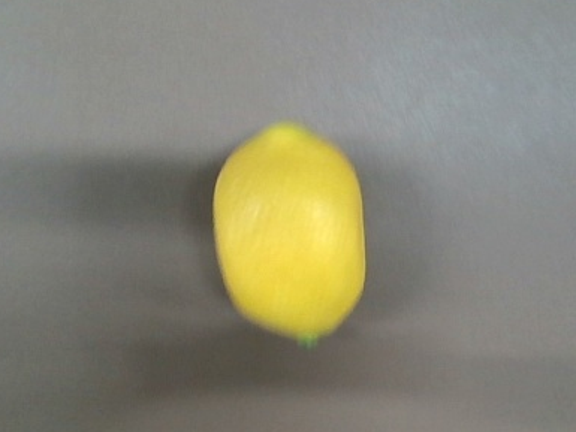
Measure the lemon for me, longest side. (in cm)
Answer:
8.2
